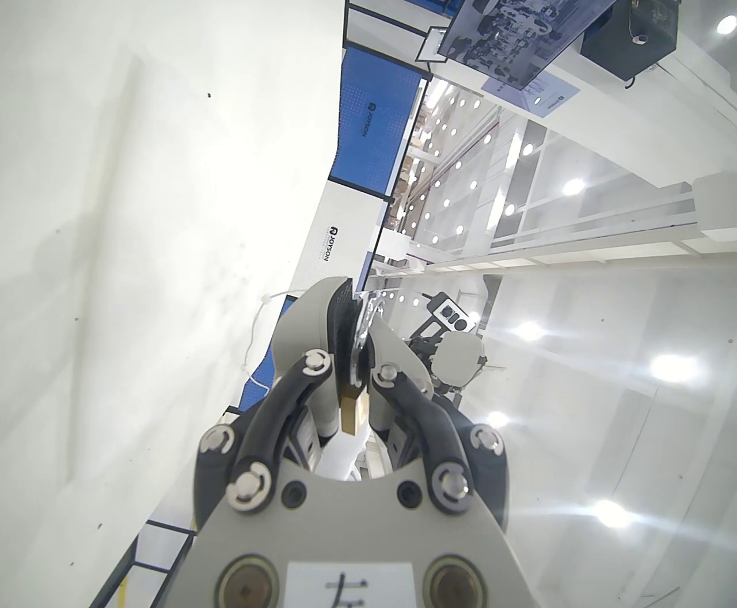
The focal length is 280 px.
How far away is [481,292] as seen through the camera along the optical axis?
8081 millimetres

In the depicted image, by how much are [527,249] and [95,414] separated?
7.659m

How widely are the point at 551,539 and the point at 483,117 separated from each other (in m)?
9.568

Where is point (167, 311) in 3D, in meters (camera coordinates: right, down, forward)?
(-0.121, 0.004, 0.171)

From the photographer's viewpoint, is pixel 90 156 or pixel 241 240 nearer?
pixel 90 156

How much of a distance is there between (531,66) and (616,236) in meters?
4.948

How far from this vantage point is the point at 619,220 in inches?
204.71

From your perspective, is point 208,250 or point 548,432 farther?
point 548,432

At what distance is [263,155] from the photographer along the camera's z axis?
23.6cm

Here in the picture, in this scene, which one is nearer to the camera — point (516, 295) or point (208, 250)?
point (208, 250)

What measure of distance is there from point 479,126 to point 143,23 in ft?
25.380

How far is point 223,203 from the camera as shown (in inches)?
7.71

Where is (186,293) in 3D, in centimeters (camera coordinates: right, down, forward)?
(-11.9, -0.7, 18.9)

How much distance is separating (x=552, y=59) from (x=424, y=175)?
714.4cm

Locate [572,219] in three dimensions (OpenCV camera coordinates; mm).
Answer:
(4746, -1867, 5860)

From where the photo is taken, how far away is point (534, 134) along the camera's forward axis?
20.904 feet

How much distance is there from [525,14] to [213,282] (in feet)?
8.817

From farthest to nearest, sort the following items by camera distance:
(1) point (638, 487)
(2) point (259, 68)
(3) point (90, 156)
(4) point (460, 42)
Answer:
(1) point (638, 487)
(4) point (460, 42)
(2) point (259, 68)
(3) point (90, 156)

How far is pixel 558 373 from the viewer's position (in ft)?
20.462

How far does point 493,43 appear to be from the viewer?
6.406 ft

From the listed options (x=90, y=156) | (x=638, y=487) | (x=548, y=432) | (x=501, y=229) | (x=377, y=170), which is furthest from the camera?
(x=501, y=229)

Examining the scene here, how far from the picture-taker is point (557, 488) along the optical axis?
583.1 centimetres

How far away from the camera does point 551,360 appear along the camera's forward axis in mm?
6406
